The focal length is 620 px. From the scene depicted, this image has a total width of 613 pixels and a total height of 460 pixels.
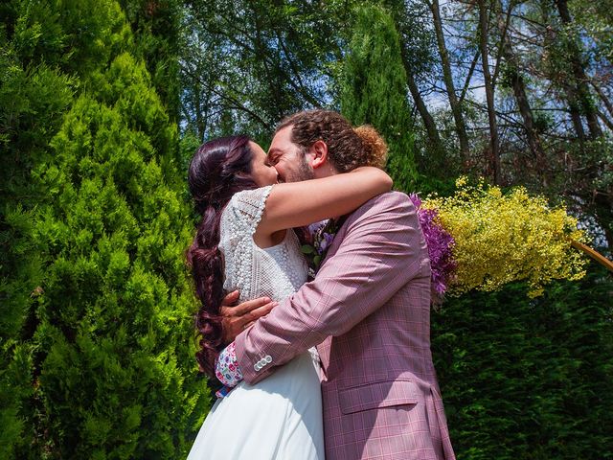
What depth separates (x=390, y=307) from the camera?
179 centimetres

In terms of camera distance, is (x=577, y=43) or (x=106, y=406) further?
(x=577, y=43)

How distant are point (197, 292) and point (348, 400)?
2.22 feet

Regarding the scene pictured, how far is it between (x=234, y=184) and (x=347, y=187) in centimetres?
47

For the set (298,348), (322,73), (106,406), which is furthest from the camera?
(322,73)

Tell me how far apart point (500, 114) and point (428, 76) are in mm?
1440

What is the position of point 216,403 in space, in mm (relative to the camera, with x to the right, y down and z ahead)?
(-275, 534, 1906)

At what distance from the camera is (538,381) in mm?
5262

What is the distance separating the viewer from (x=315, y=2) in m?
9.80

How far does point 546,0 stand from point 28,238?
1034 centimetres

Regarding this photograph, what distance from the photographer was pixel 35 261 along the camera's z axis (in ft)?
7.09

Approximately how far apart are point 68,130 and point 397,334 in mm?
2148

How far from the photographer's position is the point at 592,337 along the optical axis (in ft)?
18.8

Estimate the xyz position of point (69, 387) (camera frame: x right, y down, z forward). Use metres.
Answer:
(-1.06, 0.71, 2.78)

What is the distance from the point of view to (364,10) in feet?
19.7

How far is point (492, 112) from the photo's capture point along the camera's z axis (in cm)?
877

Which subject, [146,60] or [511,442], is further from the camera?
[511,442]

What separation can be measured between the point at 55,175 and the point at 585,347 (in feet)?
15.7

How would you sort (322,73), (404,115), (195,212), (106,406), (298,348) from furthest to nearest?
(322,73) → (404,115) → (195,212) → (106,406) → (298,348)

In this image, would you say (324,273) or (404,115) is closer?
(324,273)

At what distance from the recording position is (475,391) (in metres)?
5.02

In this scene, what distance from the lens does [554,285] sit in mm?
5551

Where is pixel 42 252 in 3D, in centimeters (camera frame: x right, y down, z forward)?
(-121, 10, 285)
